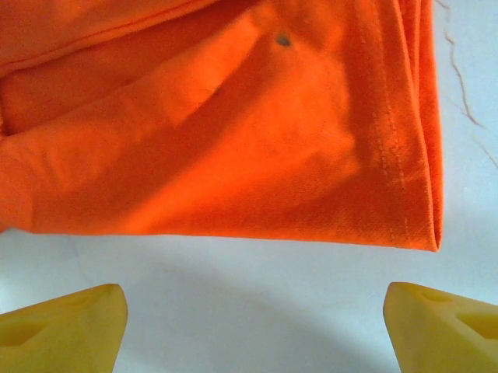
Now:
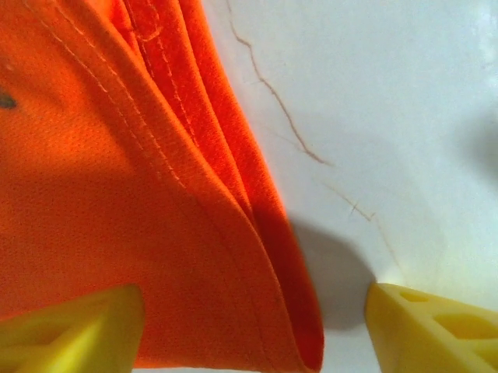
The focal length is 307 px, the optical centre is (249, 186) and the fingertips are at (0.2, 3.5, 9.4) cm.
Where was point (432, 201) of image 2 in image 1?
out of view
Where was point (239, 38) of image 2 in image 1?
[447, 37]
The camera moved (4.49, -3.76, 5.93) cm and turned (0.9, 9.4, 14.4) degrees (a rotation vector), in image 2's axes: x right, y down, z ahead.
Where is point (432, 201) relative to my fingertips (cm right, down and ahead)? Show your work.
Same point in image 1: out of view, so can't triangulate
Depth ≈ 7.7 cm
Right of the camera = (x − centre x) × depth ÷ focal length = (432 − 249) × 7.7 ÷ 307 = 4.6 cm
Down from the camera = (y − centre y) × depth ÷ focal length = (201 − 186) × 7.7 ÷ 307 = 0.4 cm
From the fingertips = (right, down, depth) − fingertips = (4.6, 0.4, 7.7) − (0.2, 3.5, 9.4) = (4.4, -3.1, -1.7) cm
Between the fingers? no
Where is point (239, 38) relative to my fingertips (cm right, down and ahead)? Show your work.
Same point in image 1: (447, 37)
Lens distortion: small
Corrected for the turn = (447, 37) rotated by (-0.9, -9.4, -14.4) degrees = (344, 19)
Shift in x = 344 − 239 = 105 px
Pixels from centre = 344 − 249 = 95 px
Depth = (focal length × move right − pixels from centre × move ahead) ÷ shift = (307 × 4.49 − 95 × 5.93) ÷ 105 = (1378.43 − 563.35) ÷ 105 = 815.08 ÷ 105 = 7.8 cm
Right of the camera = (x − centre x) × depth ÷ focal length = (239 − 249) × 7.8 ÷ 307 = -0.3 cm
Down from the camera = (y − centre y) × depth ÷ focal length = (38 − 186) × 7.8 ÷ 307 = -3.8 cm
From the fingertips = (right, down, depth) − fingertips = (-0.3, -3.8, 7.8) − (0.2, 3.5, 9.4) = (-0.5, -7.3, -1.6) cm
Between the fingers? no
